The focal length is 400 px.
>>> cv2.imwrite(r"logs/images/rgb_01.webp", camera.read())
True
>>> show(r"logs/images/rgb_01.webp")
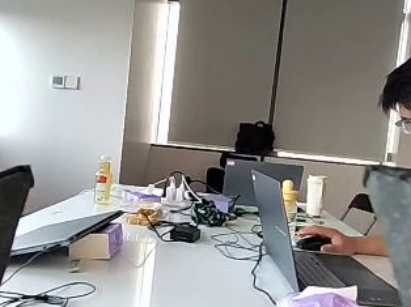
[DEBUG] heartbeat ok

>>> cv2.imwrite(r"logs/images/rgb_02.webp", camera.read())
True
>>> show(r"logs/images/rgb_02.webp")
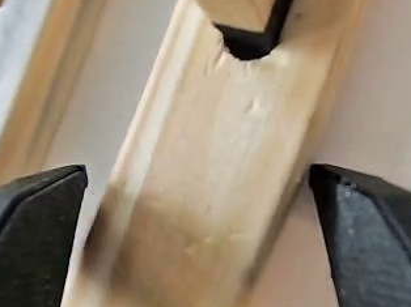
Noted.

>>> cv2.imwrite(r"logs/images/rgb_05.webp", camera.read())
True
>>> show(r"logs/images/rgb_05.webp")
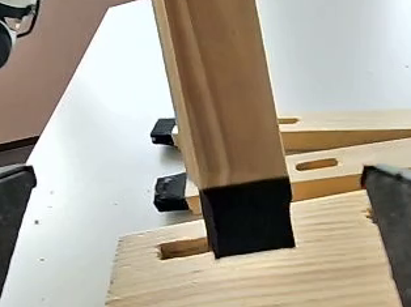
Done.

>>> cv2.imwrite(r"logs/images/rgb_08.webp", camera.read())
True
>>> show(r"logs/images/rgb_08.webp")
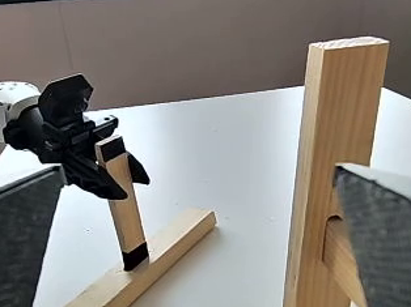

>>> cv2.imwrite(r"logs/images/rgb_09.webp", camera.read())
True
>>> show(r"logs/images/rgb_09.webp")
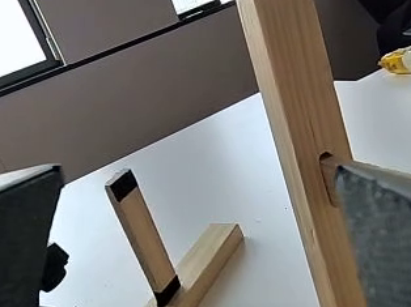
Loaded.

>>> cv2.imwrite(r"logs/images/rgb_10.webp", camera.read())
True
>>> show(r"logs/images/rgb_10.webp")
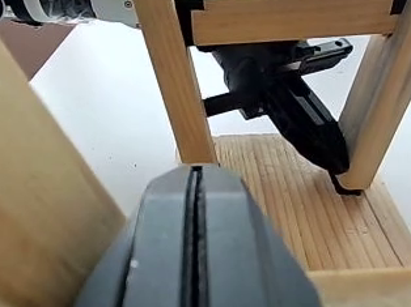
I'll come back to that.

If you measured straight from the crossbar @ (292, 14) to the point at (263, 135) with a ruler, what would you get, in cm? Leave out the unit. 13.4
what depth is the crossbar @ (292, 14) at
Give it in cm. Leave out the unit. 20.6
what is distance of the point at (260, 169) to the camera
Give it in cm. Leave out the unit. 29.5
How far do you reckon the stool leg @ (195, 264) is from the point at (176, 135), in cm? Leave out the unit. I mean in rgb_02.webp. 3.0
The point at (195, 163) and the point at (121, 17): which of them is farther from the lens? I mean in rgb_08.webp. point at (121, 17)
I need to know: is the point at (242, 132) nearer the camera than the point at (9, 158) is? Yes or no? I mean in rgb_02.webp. yes
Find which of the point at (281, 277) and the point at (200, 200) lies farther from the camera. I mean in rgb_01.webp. point at (200, 200)
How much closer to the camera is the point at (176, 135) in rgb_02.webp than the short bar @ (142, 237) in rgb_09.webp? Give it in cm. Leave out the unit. 22.7
